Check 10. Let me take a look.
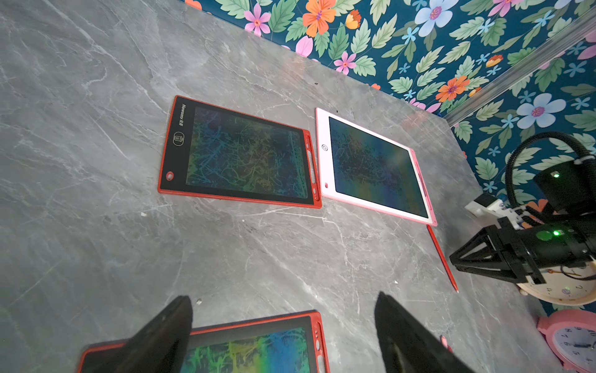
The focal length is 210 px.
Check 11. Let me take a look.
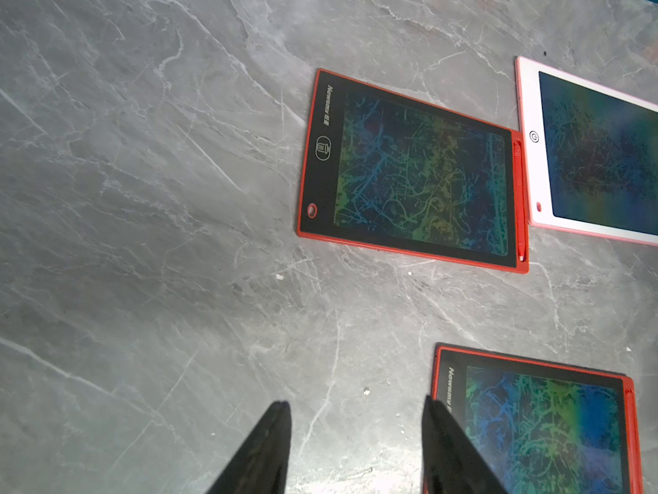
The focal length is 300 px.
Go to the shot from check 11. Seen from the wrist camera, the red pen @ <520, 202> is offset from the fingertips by 6 inches right.
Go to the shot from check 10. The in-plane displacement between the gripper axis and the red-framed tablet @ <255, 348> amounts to 1 inch left and 6 inches down.
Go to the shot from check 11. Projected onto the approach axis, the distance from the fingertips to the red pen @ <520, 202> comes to 9 inches.
